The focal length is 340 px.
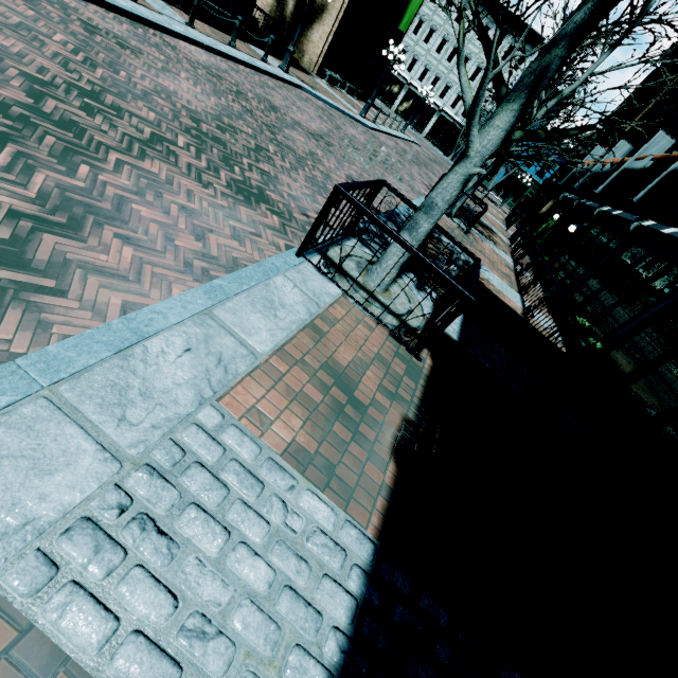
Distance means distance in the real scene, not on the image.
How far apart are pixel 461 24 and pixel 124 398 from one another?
433 centimetres

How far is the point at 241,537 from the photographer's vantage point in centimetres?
190

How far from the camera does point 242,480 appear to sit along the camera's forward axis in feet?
6.95

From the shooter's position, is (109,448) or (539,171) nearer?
(109,448)

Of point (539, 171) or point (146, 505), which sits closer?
point (146, 505)

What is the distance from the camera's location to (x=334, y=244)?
529 centimetres

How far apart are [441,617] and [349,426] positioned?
142cm

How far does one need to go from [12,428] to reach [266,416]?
1.39 m

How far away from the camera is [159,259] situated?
321cm

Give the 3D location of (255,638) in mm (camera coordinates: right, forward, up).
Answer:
(-405, 1651, -1458)

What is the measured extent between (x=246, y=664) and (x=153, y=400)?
1.46 m

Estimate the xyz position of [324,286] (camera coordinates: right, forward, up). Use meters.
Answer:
(-0.18, 4.28, 0.66)

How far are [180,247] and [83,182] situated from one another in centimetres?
108

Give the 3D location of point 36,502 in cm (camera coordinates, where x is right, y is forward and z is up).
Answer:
(-138, 155, -75)

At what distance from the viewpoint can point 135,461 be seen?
187 cm

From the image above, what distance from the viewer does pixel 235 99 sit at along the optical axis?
823 cm

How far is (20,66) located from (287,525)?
601 cm

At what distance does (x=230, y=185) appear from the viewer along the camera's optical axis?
16.5 feet

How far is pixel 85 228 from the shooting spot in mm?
2967

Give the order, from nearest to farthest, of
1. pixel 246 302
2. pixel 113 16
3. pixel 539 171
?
pixel 246 302
pixel 113 16
pixel 539 171

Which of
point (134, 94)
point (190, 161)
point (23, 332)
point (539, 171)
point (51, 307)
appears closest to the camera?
point (23, 332)

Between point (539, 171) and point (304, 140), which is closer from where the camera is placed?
point (304, 140)

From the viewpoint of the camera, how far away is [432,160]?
28297mm
